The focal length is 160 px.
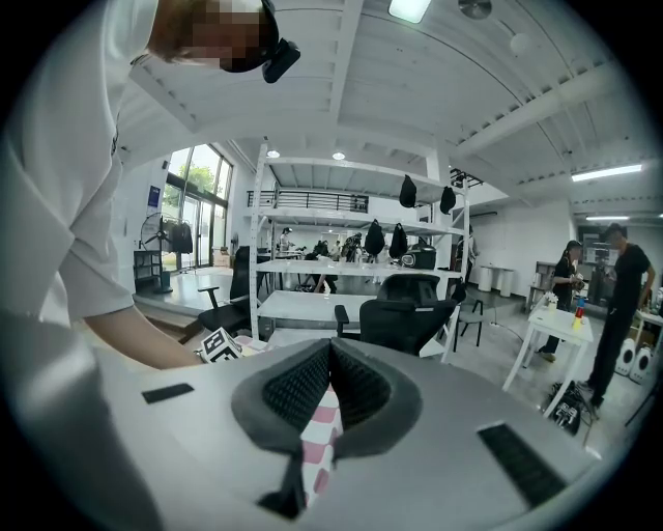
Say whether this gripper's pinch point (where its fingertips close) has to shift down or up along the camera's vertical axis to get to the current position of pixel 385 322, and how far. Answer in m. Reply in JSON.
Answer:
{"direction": "down", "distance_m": 0.222}

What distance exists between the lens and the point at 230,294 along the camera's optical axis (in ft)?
5.220

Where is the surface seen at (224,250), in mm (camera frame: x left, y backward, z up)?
(4139, -5328, 522)

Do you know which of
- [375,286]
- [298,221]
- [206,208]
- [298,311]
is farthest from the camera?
[206,208]

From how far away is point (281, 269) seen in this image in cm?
111.0

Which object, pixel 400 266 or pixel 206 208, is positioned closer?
pixel 400 266

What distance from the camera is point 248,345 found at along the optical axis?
697 mm

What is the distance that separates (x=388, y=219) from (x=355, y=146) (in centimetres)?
664.3

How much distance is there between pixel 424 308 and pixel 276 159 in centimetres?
135.3

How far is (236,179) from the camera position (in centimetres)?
535.0

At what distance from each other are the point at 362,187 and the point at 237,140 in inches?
226.72

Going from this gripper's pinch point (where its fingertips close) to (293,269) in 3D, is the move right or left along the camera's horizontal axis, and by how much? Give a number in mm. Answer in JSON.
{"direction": "left", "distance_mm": 271}

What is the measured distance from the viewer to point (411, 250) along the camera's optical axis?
1.427 m

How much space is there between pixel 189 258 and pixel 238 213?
275.6cm

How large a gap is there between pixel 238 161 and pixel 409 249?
7231 mm

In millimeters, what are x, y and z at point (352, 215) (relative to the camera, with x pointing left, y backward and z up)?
(-155, -1126, 362)

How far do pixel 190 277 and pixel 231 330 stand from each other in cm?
355.8

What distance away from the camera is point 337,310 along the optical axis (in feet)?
3.625

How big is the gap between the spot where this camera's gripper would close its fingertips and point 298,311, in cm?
117.7

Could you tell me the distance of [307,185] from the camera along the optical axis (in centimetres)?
154.7

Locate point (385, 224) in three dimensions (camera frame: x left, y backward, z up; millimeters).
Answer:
(-436, -1206, 319)

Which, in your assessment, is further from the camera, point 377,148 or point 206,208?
point 377,148

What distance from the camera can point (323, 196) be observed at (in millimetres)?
6351

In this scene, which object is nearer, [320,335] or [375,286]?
[320,335]

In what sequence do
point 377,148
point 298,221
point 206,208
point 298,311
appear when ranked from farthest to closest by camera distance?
point 377,148 > point 206,208 > point 298,221 > point 298,311

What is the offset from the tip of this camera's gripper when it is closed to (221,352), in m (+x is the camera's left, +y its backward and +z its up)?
(0.227, -0.158, -0.133)

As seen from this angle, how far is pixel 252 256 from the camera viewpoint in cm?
108.4
